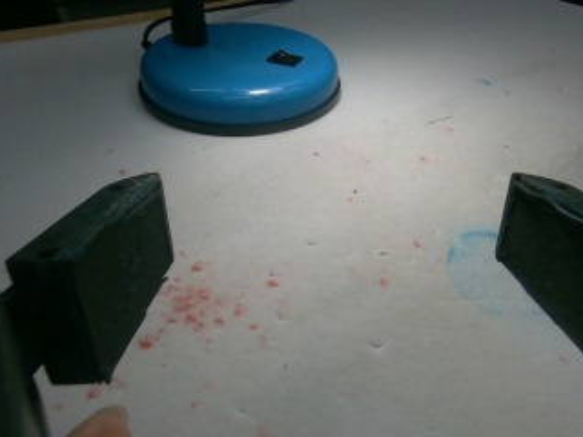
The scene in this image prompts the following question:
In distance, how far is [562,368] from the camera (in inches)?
5.31

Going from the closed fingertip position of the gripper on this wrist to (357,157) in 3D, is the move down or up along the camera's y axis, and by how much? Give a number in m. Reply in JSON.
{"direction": "up", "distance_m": 0.031}

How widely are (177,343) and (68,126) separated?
17.5cm

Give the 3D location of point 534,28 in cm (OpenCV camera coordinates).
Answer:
(27.2, -21.3, 42.3)

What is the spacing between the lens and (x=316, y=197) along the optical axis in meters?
0.203

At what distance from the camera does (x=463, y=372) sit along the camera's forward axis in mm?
134

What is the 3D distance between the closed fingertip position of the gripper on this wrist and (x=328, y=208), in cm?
9.0

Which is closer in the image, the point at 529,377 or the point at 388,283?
the point at 529,377

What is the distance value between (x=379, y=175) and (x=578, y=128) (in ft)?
0.527

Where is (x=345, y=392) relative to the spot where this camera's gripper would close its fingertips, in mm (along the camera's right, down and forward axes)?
(7, 62, 23)

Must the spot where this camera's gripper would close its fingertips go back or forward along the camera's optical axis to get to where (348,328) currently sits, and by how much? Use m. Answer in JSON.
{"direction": "forward", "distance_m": 0.040}

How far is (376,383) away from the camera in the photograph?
0.132 m

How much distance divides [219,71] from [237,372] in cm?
19.1

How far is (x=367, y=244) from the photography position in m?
0.179

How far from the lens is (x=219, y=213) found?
19.3 cm

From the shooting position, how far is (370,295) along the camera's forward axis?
0.159 metres

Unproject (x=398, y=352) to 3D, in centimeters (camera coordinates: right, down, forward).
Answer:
(3.9, 4.8, 14.0)

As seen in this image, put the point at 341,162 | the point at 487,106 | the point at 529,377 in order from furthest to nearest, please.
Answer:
1. the point at 487,106
2. the point at 341,162
3. the point at 529,377

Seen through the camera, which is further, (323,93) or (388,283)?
(323,93)

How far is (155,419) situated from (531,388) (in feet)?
0.408

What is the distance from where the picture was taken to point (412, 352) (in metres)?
0.140

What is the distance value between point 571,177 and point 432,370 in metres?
0.161

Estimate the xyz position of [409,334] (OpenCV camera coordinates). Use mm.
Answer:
(44, 43, 146)

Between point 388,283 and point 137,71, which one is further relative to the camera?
point 137,71

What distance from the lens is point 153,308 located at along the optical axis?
0.154 meters

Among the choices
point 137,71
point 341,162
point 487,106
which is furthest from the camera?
point 137,71
